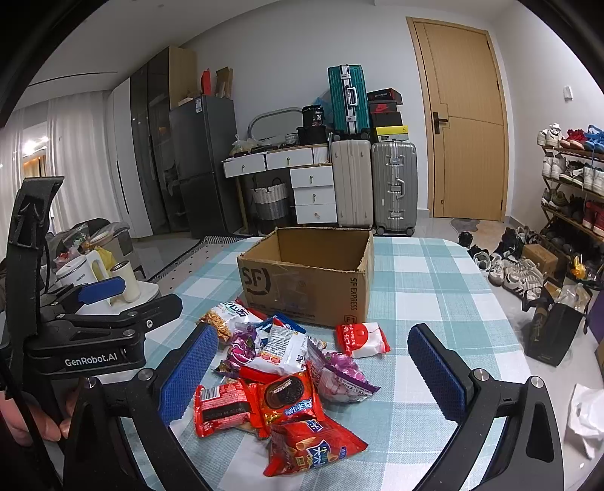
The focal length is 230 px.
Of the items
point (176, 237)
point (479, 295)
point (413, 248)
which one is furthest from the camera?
point (176, 237)

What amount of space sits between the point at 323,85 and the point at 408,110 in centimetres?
91.2

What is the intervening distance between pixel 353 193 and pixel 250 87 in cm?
178.8

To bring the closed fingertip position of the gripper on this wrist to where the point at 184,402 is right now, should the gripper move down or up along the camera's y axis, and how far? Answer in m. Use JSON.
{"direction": "down", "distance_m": 0.017}

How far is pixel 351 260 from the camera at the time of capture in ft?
1.575

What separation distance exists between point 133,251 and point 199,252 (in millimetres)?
695

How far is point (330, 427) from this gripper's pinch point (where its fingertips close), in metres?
0.145

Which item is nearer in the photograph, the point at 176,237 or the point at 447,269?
the point at 447,269

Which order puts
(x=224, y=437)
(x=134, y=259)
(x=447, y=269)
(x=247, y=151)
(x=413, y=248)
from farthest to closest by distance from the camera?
(x=247, y=151) > (x=134, y=259) > (x=413, y=248) > (x=447, y=269) > (x=224, y=437)

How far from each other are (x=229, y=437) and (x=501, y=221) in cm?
307.6

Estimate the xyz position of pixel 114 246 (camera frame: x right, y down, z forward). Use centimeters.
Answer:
(-128.9, -10.0, 109.1)

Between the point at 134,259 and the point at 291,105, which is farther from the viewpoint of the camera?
the point at 291,105

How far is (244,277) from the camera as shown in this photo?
1.277 feet

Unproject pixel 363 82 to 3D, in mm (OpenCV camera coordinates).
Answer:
(410, -1475, 1461)

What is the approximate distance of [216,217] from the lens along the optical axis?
239.5cm

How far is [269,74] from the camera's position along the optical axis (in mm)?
1932

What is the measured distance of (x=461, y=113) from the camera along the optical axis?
1.674 meters

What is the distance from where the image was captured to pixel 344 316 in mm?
352

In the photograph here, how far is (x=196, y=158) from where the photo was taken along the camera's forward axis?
2.148 metres

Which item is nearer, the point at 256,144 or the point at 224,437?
the point at 224,437

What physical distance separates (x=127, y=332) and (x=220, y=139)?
2629 mm

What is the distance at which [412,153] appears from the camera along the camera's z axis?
5.344 ft

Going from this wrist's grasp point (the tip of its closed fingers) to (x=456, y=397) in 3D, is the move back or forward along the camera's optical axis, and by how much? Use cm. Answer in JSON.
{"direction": "back", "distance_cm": 7.0}

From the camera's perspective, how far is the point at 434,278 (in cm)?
46.4

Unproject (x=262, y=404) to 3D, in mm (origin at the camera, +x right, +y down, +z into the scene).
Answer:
(-57, 159, 219)

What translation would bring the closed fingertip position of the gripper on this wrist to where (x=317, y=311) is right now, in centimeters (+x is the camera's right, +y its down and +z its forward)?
(0.5, 4.2, 23.5)

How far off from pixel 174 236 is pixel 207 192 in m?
0.970
